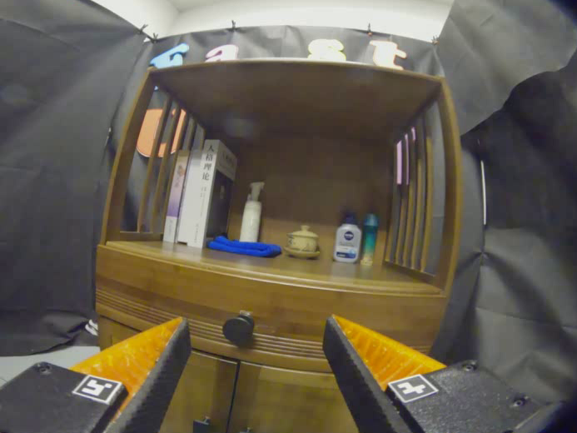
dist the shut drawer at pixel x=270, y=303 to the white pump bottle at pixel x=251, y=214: 14.0 inches
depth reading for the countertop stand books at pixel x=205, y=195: 21.3 inches
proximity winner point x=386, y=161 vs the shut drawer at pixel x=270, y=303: the shut drawer at pixel x=270, y=303
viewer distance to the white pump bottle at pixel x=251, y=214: 25.3 inches
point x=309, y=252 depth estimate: 23.7 inches
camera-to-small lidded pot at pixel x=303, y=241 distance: 23.7 inches
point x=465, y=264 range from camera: 31.3 inches
